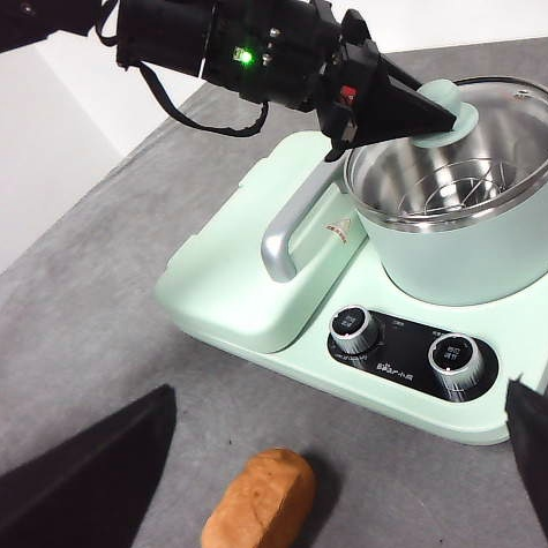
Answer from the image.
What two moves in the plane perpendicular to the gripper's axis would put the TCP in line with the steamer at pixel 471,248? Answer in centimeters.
8.5 centimeters to the right / 3.5 centimeters down

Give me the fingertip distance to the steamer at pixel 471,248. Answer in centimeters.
Approximately 23.8 centimeters

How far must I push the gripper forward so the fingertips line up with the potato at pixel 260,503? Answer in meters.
Approximately 0.167 meters

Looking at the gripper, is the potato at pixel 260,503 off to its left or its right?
Left

